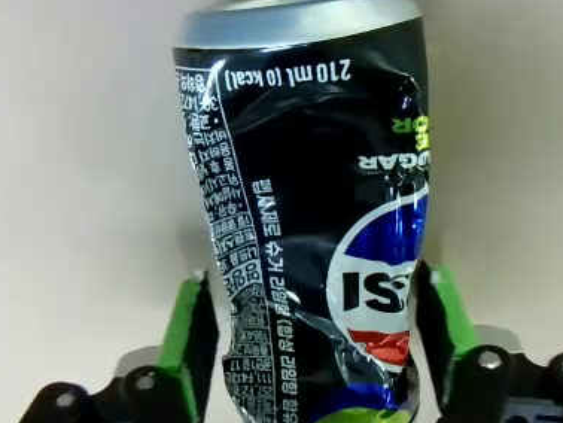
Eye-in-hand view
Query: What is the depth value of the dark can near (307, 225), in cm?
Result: approx. 10.9 cm
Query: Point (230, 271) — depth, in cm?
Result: approx. 12.1 cm
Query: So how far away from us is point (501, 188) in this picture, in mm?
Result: approx. 143 mm
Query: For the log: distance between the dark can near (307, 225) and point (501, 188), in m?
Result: approx. 0.066 m
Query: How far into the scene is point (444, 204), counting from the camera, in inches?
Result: approx. 5.8 in
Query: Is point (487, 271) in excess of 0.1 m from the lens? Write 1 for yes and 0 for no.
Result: 1
